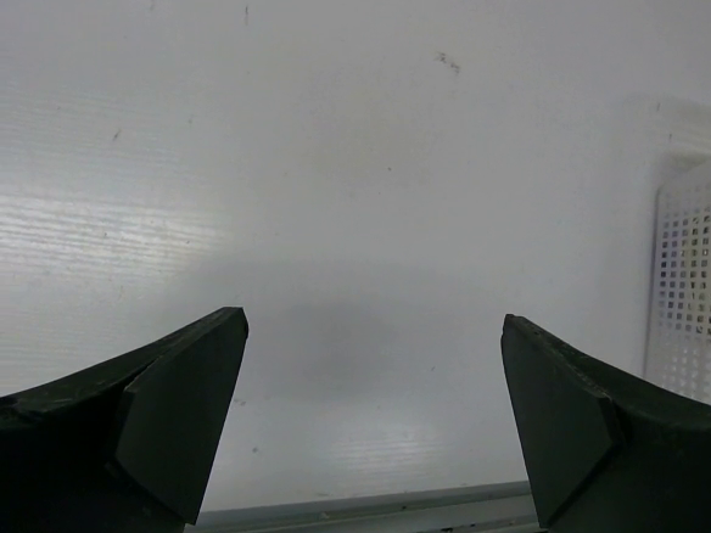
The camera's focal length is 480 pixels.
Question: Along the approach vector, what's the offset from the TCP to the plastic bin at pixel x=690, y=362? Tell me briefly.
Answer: Around 5.3 inches to go.

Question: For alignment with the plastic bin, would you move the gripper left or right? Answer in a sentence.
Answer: I'm going with right.

